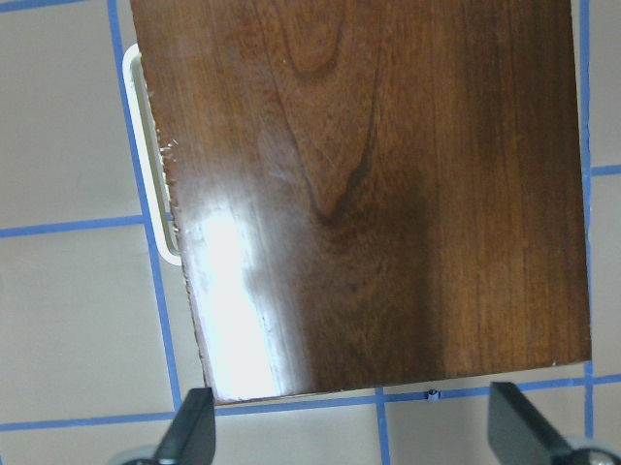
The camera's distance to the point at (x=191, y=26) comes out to 10.6 inches.
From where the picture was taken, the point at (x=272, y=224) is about 11.3 inches away.
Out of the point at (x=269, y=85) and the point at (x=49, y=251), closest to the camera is the point at (x=269, y=85).
